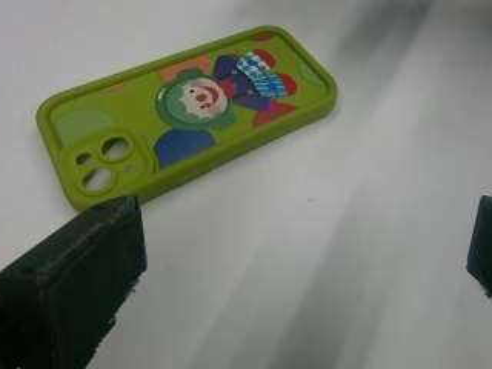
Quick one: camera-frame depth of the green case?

About 167 millimeters

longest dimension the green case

About 149 millimeters

